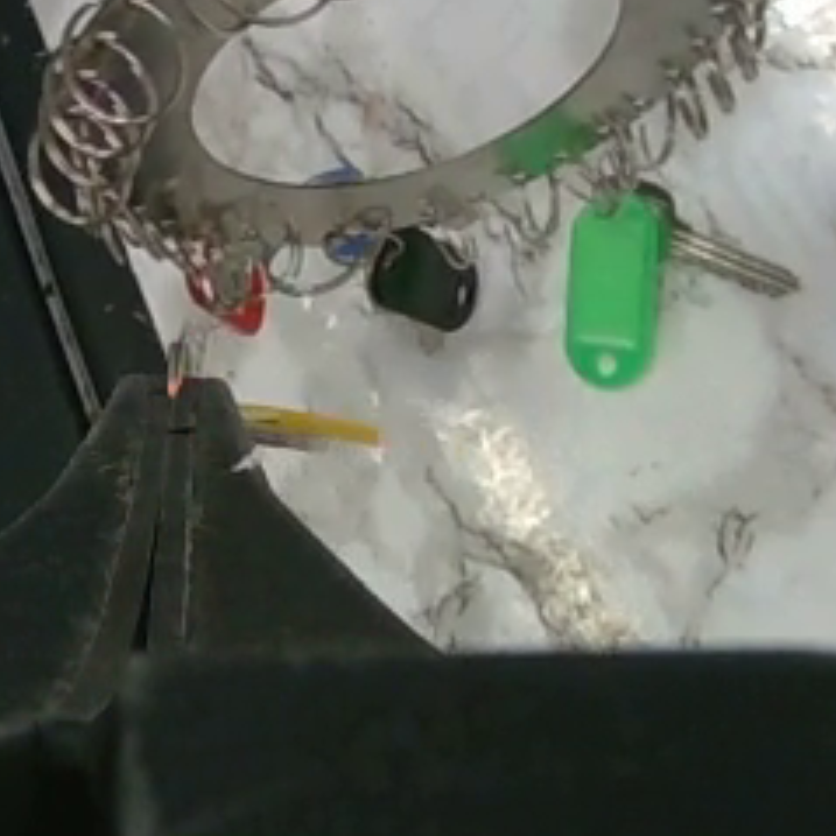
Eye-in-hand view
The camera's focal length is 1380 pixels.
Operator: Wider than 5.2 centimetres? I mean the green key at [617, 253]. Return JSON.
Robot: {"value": false}
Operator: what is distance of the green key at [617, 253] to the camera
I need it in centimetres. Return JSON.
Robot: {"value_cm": 33.7}
